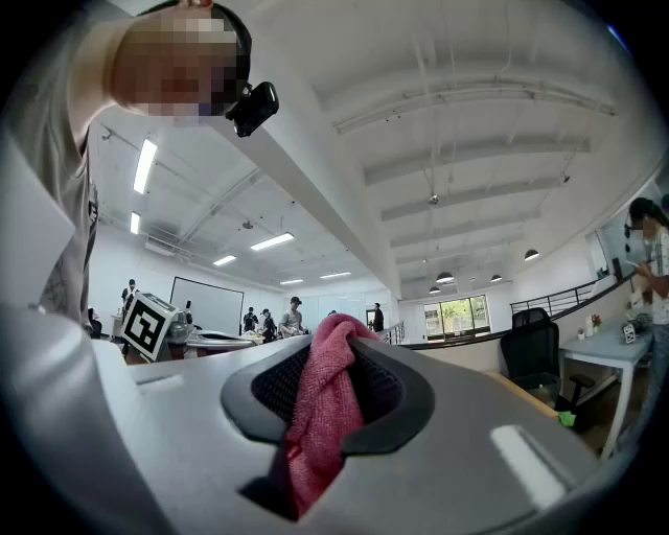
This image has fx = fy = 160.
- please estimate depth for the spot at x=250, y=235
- 4.10 metres
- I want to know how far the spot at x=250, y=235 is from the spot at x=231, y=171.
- 2.25 metres
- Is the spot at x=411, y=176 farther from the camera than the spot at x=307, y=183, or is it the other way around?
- the spot at x=411, y=176
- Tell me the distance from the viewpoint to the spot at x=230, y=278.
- 4.89 metres
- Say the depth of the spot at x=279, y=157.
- 0.83 metres
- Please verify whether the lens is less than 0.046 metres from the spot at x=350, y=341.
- no
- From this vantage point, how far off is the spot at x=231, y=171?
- 2.08 metres
